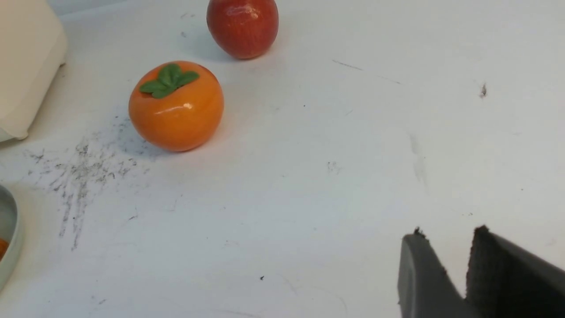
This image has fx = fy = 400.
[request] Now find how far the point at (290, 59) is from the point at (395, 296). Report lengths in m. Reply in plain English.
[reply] Between the point at (395, 296) and the point at (290, 59), the distance is 0.300 m.
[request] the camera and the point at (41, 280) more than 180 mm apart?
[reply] yes
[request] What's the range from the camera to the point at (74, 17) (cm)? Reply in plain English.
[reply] The point at (74, 17) lies at roughly 67.5 cm from the camera.
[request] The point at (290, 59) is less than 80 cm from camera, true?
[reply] yes
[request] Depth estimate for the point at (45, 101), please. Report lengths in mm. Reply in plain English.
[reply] The camera sees the point at (45, 101) at a depth of 485 mm.
